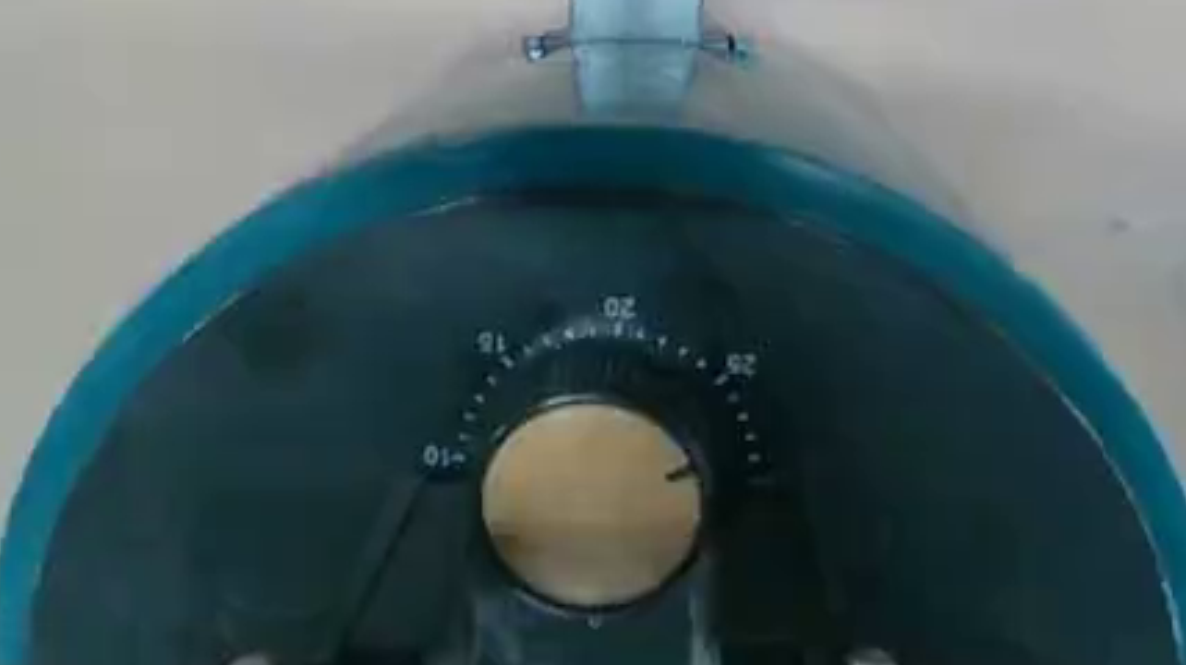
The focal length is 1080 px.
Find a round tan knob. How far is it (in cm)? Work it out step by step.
Pixel: (583, 491)
Edges: (516, 428), (666, 579)
Span in pixels = √((666 - 516)² + (579 - 428)²) = 213 px
Real span ≈ 3.0 cm
Depth = focal length · real span / span in pixels = 1080 · 3.0 / 213 = 15.2 cm
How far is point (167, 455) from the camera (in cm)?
17.0
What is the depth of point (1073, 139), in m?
0.422
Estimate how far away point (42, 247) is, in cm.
43.9
